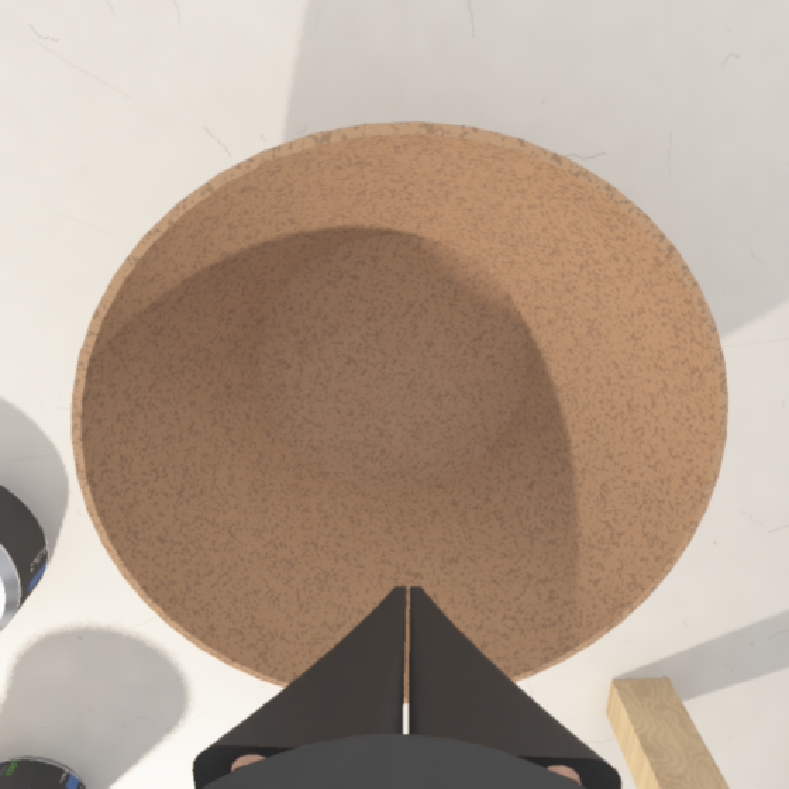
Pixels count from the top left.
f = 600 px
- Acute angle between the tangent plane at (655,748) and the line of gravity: 0 deg
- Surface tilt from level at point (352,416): 0 deg
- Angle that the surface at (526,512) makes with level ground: 63 deg
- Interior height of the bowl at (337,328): 9 cm
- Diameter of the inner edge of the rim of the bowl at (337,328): 19 cm
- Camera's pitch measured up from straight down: 24 deg
